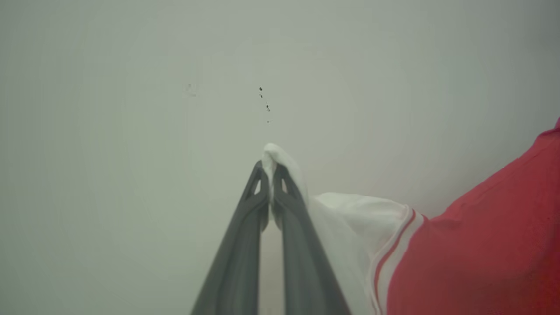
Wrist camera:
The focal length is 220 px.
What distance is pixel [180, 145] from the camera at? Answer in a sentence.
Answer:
I'd estimate 37 cm.
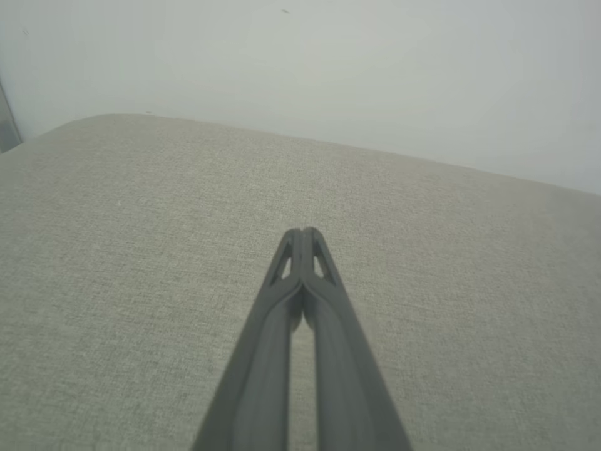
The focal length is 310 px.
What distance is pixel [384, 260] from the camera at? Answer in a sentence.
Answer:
I'd estimate 26 cm.
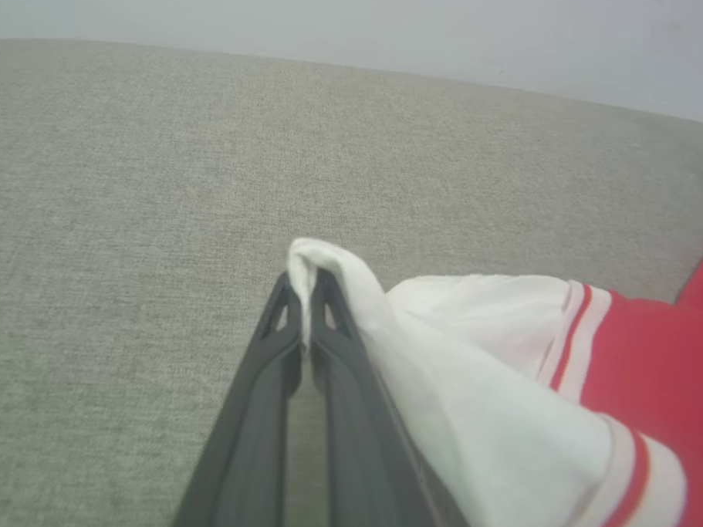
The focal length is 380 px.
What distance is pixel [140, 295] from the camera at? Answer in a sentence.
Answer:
I'd estimate 15 cm.
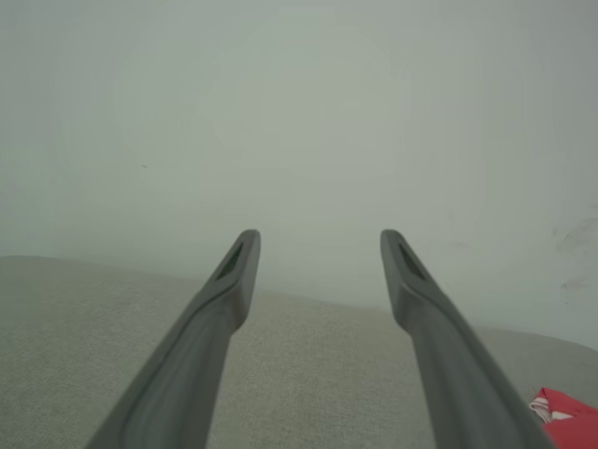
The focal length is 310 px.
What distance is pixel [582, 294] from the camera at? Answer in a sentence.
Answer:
I'd estimate 50 cm.
